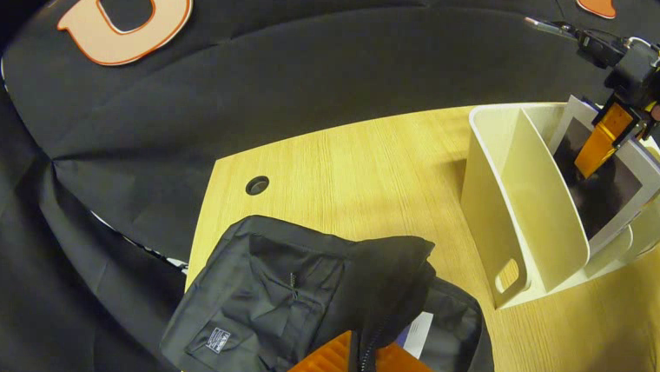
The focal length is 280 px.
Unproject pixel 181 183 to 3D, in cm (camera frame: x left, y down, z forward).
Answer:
(43.5, -2.3, 73.1)

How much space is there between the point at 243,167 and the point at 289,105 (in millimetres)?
210

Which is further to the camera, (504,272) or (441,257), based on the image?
(441,257)

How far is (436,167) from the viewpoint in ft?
1.66

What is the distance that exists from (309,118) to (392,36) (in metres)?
0.27

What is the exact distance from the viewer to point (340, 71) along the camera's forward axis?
49.3cm

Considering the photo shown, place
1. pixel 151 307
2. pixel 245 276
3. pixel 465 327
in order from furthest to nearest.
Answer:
pixel 151 307 > pixel 245 276 > pixel 465 327

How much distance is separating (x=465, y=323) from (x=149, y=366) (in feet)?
2.38

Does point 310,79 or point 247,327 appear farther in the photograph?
point 310,79

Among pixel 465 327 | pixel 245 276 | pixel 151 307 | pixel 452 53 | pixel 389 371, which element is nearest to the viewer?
pixel 389 371

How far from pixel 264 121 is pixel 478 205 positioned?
47.1 cm

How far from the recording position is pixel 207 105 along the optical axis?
52.7 cm

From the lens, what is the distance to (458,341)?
0.864ft

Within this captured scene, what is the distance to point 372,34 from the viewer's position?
1.367ft

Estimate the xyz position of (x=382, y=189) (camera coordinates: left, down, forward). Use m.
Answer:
(-0.096, 0.007, 0.501)

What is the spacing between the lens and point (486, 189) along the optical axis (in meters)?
0.30

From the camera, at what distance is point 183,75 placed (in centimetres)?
44.9

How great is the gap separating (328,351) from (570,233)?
31.4 cm

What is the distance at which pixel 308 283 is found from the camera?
13.14 inches

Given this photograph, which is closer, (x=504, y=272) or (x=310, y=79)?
(x=504, y=272)

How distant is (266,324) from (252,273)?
0.282 ft

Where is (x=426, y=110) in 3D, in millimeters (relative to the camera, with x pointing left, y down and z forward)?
(-225, -213, 619)

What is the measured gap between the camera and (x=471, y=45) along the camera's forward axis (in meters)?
0.43
